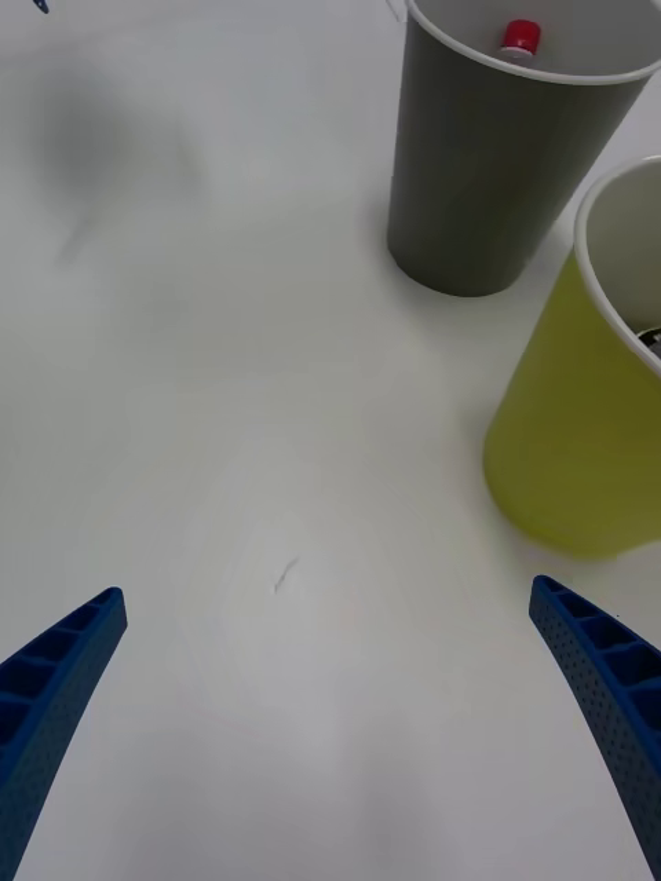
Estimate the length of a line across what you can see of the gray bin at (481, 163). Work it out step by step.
Physical span ~ 16.8 cm
Edges: (397, 133), (599, 152)
Span in the image = sqrt((599 - 397)**2 + (152 - 133)**2) = 203 px
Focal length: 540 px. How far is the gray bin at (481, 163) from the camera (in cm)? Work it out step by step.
Distance = focal length * physical span / span in the image = 540 * 16.8 / 203 = 44.7 cm
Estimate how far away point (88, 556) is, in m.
0.381
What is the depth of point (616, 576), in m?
0.427
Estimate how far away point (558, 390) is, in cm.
31.6
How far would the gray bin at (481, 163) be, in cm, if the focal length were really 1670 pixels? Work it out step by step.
Distance = focal length * physical span / span in the image = 1670 * 16.8 / 203 = 138.2 cm
